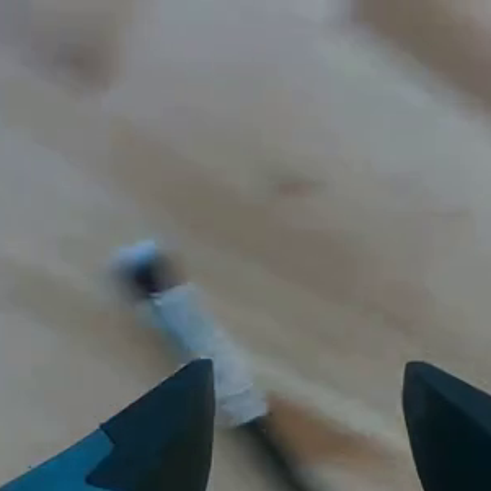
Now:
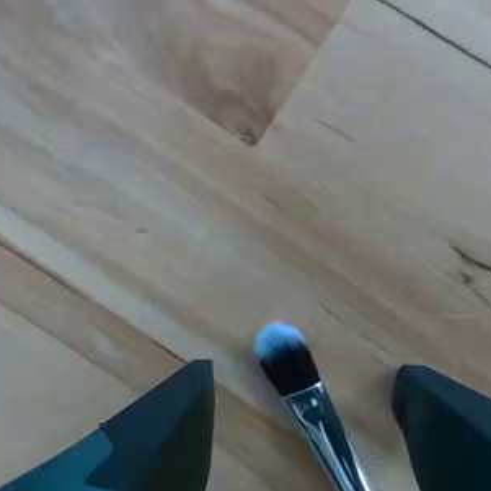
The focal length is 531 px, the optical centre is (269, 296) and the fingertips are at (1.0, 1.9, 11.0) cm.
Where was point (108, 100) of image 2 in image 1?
out of view
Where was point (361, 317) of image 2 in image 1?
[204, 230]
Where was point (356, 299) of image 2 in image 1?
[198, 214]
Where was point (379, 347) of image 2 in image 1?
[221, 250]
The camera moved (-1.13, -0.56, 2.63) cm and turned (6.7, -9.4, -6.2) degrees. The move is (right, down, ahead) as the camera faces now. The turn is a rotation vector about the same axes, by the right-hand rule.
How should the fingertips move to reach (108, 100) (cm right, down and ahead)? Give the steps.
Same point in image 1: out of view, so can't triangulate
Depth ≈ 10.2 cm
Right of the camera = (x - centre x) × depth / focal length = (108 - 269) × 10.2 / 531 = -3.1 cm
Down from the camera = (y - centre y) × depth / focal length = (100 - 296) × 10.2 / 531 = -3.8 cm
Offset = (right, down, depth) - fingertips = (-3.1, -3.8, 10.2) - (1.0, 1.9, 11.0) = (-4.1, -5.7, -0.8) cm
Between the fingers? no
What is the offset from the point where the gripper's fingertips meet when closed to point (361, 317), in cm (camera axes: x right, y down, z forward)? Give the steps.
Same point in image 1: (204, 230)
Lens distortion: small
With the camera's turn undone = (204, 230) rotated by (-6.7, 9.4, 6.2) degrees = (296, 291)
Disparity in x = 296 - 361 = -65 px
Pixels from centre = 296 - 269 = 27 px
Depth = (focal length × move right - pixels from centre × move ahead) / disparity = (531 × (-1.13) - 27 × 2.63) / (-65) = (-600.03 - 71.01) / (-65) = -671.04 / (-65) = 10.3 cm
Right of the camera = (x - centre x) × depth / focal length = (361 - 269) × 10.3 / 531 = 1.8 cm
Down from the camera = (y - centre y) × depth / focal length = (317 - 296) × 10.3 / 531 = 0.4 cm
Offset = (right, down, depth) - fingertips = (1.8, 0.4, 10.3) - (1.0, 1.9, 11.0) = (0.8, -1.5, -0.7) cm
Between the fingers? maybe
